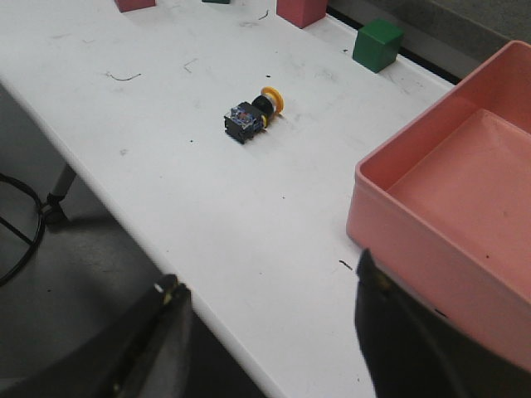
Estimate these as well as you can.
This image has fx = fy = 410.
left or right to line up w/ the pink rectangular plastic tray at (441, 205)?
=> right
find the forward offset of the pink rectangular plastic tray at (441, 205) from the fingertips along the tool axis
[millimeters] Leave out the unit.
=> 327
